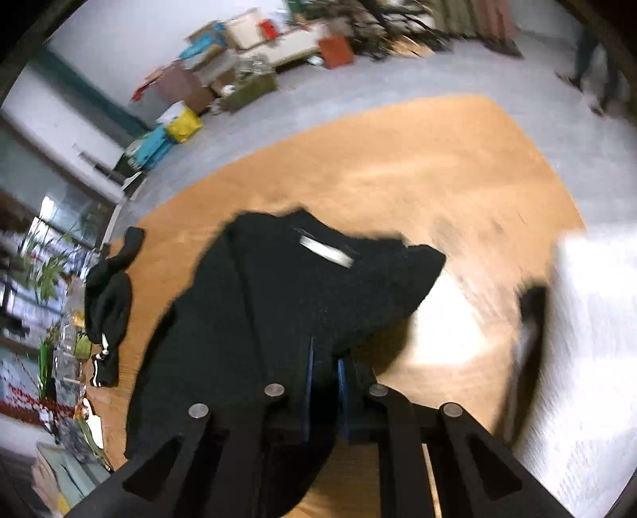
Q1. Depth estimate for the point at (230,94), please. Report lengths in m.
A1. 1.50 m

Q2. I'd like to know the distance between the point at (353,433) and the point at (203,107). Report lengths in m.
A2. 2.73 m

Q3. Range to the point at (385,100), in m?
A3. 1.10 m

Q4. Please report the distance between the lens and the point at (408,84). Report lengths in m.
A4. 1.09 m

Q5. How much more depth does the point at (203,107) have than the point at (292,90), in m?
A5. 0.30 m

